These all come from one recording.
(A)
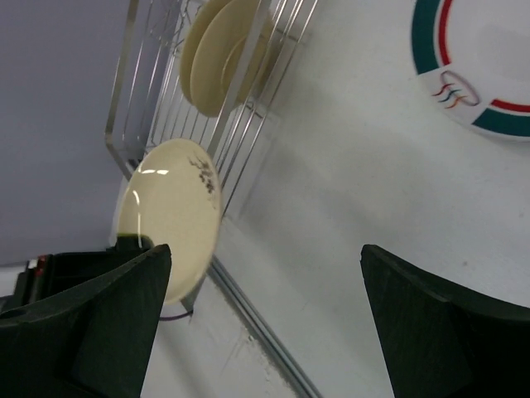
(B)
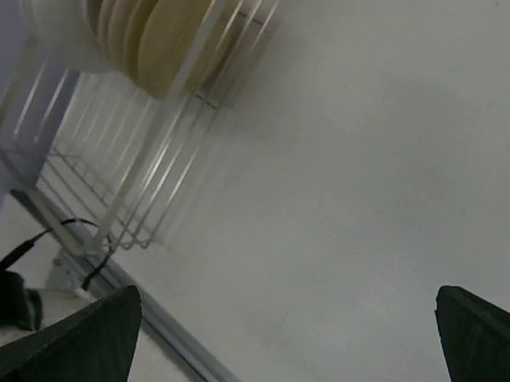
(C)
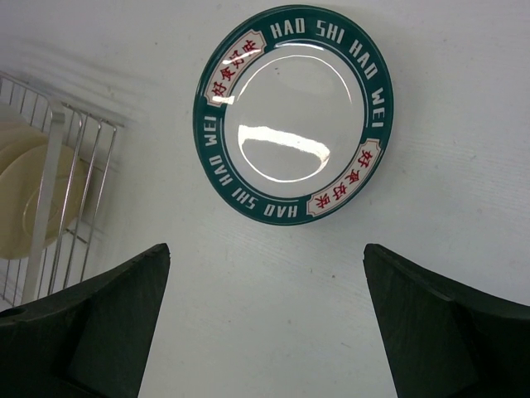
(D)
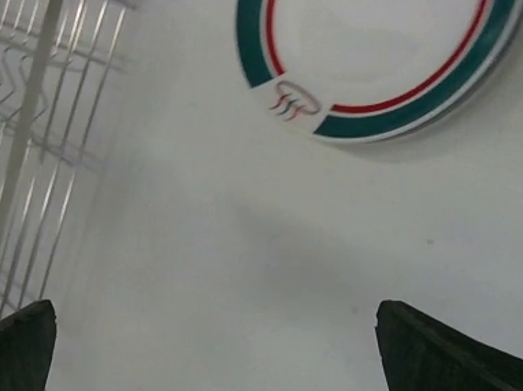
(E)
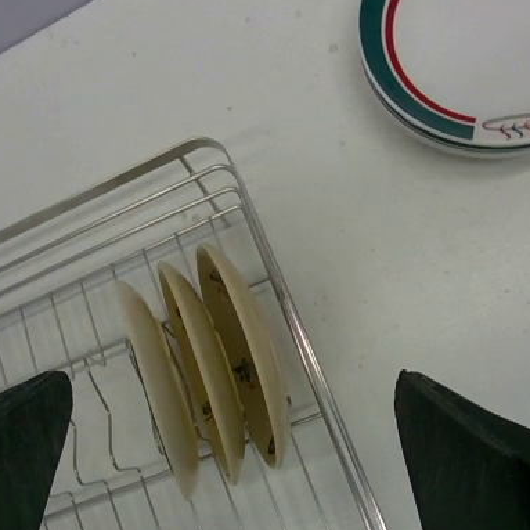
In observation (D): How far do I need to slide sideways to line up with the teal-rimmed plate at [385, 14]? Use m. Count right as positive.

0.117

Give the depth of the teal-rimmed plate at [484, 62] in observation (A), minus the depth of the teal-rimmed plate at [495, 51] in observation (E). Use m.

-0.123

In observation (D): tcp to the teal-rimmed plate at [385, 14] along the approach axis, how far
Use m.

0.270

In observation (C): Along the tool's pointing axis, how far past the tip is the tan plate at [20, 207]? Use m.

0.152

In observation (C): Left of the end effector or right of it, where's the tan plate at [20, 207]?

left

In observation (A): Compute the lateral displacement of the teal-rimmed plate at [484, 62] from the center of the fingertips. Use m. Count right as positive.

0.183

